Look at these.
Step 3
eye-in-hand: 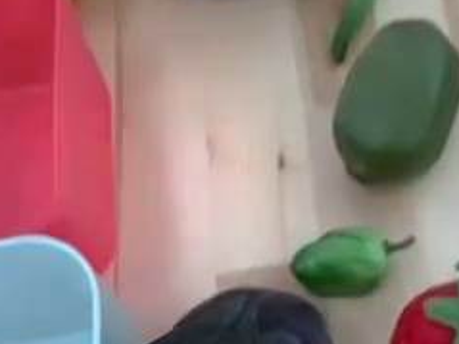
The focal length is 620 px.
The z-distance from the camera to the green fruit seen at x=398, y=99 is 242 millimetres.
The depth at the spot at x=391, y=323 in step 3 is 242 millimetres.
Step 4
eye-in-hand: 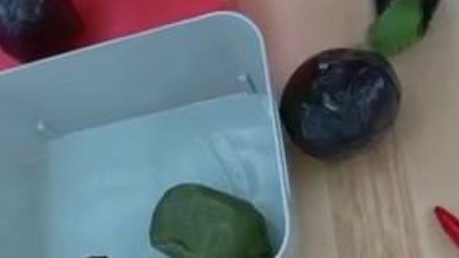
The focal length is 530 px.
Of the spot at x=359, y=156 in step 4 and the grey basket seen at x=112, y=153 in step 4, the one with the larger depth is the grey basket seen at x=112, y=153 in step 4.
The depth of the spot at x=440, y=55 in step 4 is 321 millimetres.
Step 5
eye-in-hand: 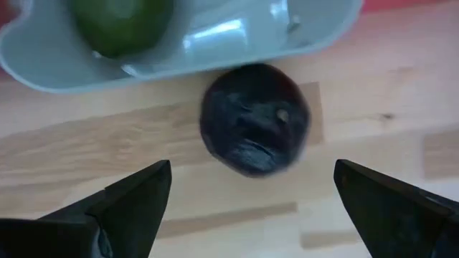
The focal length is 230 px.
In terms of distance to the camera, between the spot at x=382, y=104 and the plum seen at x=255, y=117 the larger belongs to the spot at x=382, y=104.
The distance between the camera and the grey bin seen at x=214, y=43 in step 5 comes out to 161 millimetres.
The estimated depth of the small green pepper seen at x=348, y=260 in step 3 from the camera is 240 millimetres.
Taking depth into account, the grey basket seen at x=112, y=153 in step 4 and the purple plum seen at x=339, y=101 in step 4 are 166 millimetres apart.
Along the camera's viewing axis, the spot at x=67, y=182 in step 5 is 181 millimetres out.
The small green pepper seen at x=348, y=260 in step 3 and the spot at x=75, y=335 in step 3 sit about 116 millimetres from each other.
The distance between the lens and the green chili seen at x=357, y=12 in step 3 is 311 millimetres.
